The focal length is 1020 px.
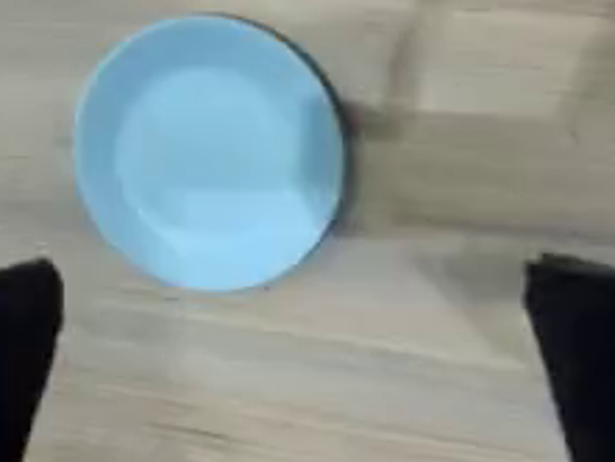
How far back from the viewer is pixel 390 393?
1.426ft

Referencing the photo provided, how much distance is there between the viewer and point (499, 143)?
401mm

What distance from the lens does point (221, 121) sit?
0.414 meters

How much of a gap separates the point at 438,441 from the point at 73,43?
0.228 m

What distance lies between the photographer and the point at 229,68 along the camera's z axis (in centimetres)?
40.8

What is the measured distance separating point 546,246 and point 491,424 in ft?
0.265

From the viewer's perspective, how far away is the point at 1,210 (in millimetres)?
447

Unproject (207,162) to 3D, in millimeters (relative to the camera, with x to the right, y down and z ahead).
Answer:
(-41, -28, 420)

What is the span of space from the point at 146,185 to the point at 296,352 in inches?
3.78

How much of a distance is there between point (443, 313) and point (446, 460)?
66 mm

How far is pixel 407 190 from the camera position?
16.21 inches

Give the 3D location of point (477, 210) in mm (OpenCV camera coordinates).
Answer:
(68, -8, 409)

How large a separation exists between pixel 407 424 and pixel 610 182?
13.2 cm

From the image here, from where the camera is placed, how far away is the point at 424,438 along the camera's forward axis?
0.437m

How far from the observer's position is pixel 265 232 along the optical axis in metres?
0.421

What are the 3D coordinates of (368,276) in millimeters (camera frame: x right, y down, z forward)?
(25, 19, 424)

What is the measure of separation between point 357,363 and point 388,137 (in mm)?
98

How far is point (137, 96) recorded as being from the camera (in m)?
0.418
